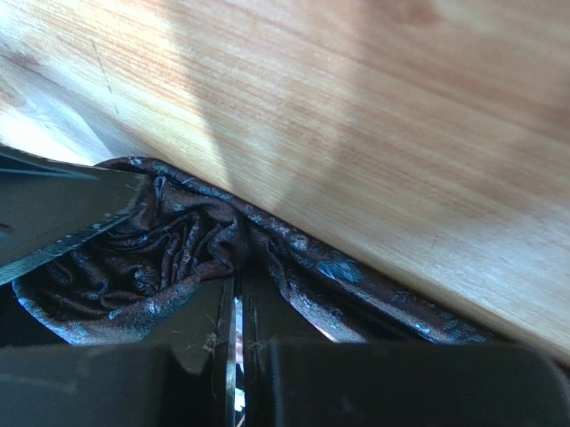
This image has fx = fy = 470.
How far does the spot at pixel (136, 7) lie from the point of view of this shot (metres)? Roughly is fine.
It's about 0.06 m away.
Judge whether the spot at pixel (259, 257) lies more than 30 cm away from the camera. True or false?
false
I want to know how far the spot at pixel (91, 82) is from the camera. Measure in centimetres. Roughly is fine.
The spot at pixel (91, 82) sits about 10 cm away.
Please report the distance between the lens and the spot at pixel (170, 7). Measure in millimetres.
61 mm.
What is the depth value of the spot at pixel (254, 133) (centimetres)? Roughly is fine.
Around 8 cm.
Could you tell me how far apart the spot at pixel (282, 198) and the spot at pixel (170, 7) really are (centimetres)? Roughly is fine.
About 5 cm apart.
